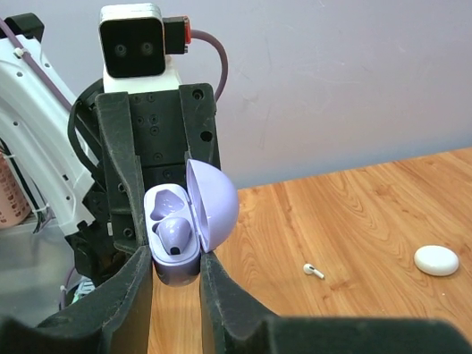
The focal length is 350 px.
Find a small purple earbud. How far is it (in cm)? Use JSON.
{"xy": [173, 231], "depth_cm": 13.8}
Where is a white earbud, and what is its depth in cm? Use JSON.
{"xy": [308, 269], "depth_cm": 50.5}
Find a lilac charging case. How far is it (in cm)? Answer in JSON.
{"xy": [207, 205], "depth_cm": 13.6}
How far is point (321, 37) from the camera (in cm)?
63.6
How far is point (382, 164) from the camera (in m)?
0.72
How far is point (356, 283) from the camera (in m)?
0.47
